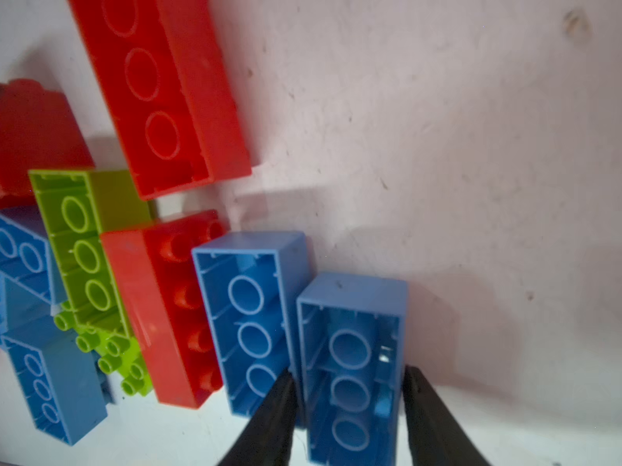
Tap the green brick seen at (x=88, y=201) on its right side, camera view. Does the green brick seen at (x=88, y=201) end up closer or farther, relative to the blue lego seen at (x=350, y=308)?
Farther.
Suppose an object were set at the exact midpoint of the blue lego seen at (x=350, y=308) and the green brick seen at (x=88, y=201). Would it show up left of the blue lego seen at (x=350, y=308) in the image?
Yes.
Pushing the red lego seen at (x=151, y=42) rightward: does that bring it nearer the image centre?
Yes.
